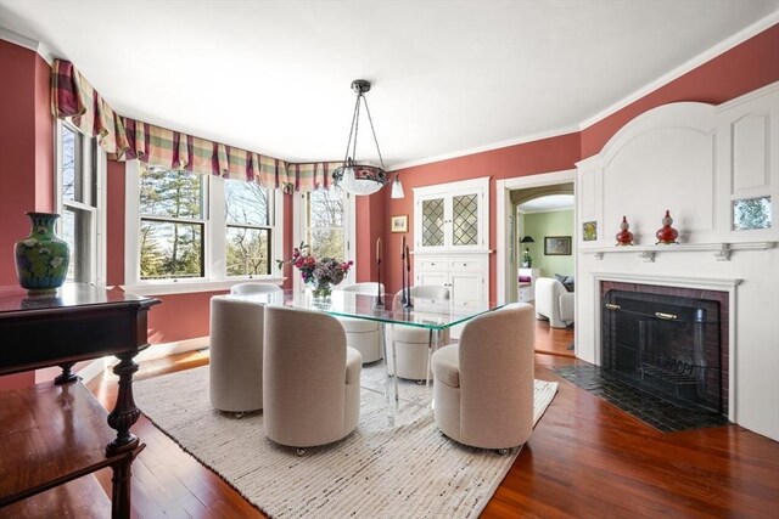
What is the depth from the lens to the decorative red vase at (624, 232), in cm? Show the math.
Edges: (623, 216), (626, 245)
Actual size parallel to the image plane ≈ 25.7 cm
Apparent size = sqrt((626 - 623)^2 + (245 - 216)^2) = 29 px
Focal length ≈ 340 px
Depth = focal length * actual size / apparent size = 340 * 25.7 / 29 = 301.3 cm
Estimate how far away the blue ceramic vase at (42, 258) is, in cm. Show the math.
Edges: (42, 212), (42, 294)
Actual size parallel to the image plane ≈ 32.2 cm
Apparent size = 294 - 212 = 82 px
Depth = focal length * actual size / apparent size = 340 * 32.2 / 82 = 133.5 cm
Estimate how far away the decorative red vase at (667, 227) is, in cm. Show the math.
Edges: (667, 209), (667, 244)
Actual size parallel to the image plane ≈ 26.4 cm
Apparent size = 244 - 209 = 35 px
Depth = focal length * actual size / apparent size = 340 * 26.4 / 35 = 256.5 cm
